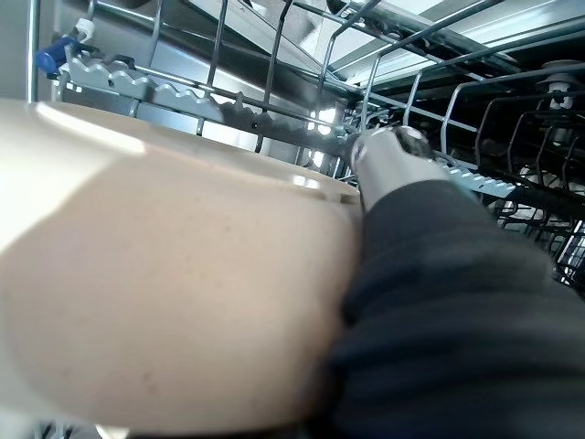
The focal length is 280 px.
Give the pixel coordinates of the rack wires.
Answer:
(274,101)

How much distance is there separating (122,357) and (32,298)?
0.79 inches

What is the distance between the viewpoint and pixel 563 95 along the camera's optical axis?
196 mm

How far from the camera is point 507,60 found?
0.677ft

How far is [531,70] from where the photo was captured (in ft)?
0.671

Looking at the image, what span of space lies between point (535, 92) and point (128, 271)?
0.970 feet

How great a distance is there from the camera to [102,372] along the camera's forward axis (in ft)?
0.177

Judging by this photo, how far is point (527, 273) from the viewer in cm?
4.8

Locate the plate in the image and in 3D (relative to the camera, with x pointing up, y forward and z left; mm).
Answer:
[164, 303], at (-16, 55, 24)

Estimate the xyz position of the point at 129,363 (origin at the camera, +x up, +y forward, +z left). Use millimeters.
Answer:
(-27, 54, 30)

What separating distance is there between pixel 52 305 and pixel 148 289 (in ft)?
0.057

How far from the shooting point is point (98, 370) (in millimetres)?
54

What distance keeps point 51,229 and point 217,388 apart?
4.5 cm

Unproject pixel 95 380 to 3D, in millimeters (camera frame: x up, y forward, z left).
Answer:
(-30, 54, 37)

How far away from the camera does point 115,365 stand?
54mm

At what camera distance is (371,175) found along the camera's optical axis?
0.083 metres
